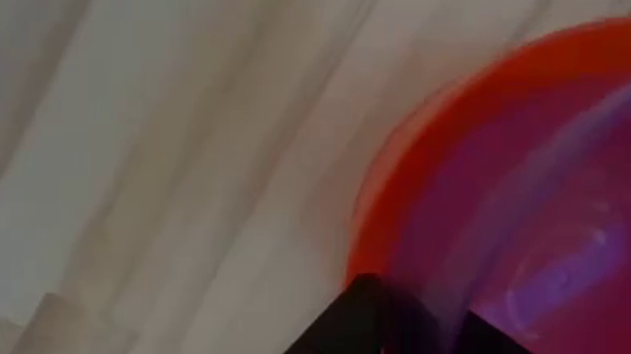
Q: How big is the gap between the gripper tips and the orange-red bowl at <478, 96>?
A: 50 mm
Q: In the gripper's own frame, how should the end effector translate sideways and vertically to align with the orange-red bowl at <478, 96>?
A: right by 19 mm and up by 40 mm
